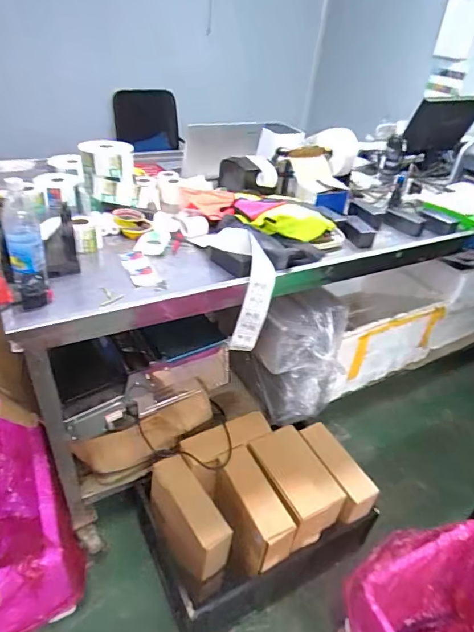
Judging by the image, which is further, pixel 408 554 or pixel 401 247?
pixel 401 247

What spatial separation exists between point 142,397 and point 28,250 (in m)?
0.440

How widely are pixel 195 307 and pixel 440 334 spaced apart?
48.75 inches

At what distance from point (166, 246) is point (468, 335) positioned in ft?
4.873

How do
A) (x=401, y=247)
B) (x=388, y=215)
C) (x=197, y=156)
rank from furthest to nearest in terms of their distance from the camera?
(x=197, y=156)
(x=388, y=215)
(x=401, y=247)

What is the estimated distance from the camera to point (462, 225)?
55.39 inches

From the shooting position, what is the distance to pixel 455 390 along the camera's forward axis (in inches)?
77.18

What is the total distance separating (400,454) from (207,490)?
926 mm

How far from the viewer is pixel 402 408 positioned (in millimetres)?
1818

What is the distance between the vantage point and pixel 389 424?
1.764m

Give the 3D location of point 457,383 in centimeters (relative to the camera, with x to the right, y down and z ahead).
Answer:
(105.0, 32.1, 199.7)

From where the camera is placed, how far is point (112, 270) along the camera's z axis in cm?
102.7

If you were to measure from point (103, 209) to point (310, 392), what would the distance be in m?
0.831

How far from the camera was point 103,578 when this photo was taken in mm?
1183

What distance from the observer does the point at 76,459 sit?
114.4 cm

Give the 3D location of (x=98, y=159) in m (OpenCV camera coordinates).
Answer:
(-0.378, -0.429, 1.148)

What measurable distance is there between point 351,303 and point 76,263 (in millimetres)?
1272

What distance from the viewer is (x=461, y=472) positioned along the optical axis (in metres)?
1.559

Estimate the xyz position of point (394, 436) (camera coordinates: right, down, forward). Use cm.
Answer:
(64.6, 49.6, 172.0)

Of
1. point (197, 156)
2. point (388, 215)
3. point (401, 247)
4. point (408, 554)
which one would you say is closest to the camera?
point (408, 554)

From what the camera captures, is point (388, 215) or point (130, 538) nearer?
point (130, 538)

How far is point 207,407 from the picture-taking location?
1.239 meters

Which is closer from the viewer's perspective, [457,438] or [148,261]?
[148,261]
